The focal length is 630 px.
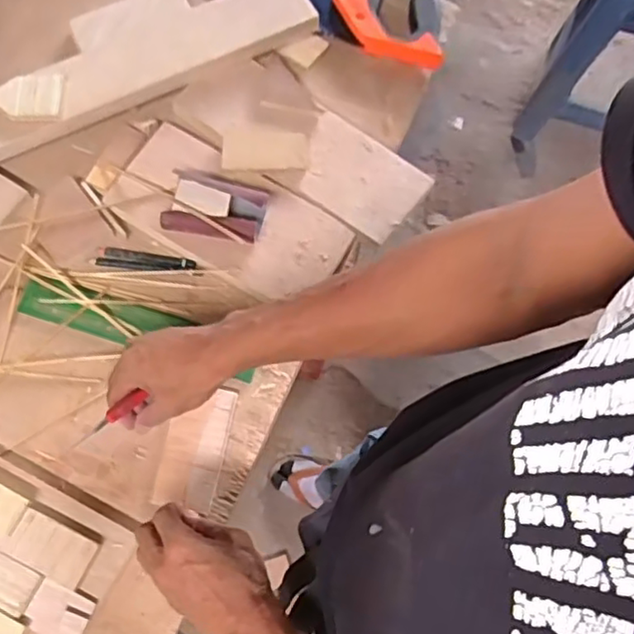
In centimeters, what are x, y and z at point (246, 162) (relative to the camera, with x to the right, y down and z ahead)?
(-8.1, -15.3, 71.0)

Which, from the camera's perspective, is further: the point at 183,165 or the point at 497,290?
the point at 183,165

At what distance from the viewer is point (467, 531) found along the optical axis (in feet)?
0.996

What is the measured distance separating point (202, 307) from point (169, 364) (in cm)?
14.9

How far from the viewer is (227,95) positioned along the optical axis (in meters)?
0.756

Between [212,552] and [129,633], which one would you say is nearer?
[212,552]

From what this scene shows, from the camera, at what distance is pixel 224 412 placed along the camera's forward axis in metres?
0.612

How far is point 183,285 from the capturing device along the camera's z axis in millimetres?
667

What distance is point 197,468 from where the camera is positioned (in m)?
0.583

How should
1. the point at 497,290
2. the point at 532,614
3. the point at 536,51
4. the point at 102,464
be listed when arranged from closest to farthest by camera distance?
the point at 532,614 → the point at 497,290 → the point at 102,464 → the point at 536,51

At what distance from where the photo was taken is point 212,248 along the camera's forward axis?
26.40 inches

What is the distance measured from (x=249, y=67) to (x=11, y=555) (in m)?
0.584

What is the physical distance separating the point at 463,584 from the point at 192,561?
229 millimetres

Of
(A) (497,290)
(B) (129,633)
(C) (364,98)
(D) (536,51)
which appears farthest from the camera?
(D) (536,51)

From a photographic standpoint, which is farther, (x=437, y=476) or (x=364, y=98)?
(x=364, y=98)

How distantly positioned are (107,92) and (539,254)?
530 millimetres

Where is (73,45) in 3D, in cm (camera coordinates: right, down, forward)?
(-28.6, -30.0, 77.1)

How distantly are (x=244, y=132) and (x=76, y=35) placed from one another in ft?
0.754

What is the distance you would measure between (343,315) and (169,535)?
0.212 meters

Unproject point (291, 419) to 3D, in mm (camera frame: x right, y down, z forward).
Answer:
(-67, 248, 1461)

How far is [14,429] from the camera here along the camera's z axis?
22.62 inches

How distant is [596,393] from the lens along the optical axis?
0.259 m

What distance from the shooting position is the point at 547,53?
6.599 ft
